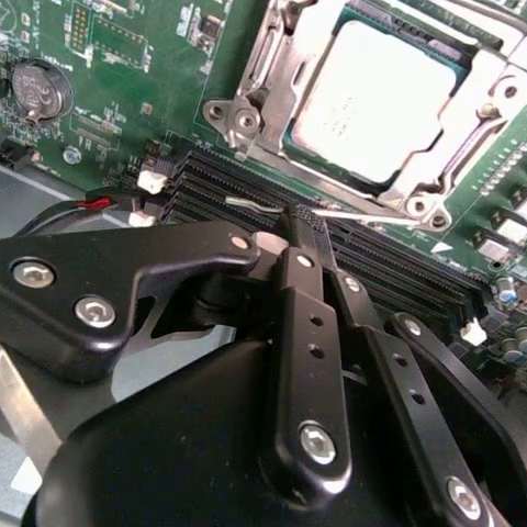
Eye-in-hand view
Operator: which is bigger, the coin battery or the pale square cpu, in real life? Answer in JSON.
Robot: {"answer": "pale square cpu"}
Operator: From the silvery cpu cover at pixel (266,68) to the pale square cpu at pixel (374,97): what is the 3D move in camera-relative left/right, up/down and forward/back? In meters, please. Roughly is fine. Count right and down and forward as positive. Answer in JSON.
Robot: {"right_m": 0.03, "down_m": 0.01, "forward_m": 0.00}
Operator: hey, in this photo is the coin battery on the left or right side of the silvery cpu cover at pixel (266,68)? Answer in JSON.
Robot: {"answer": "left"}
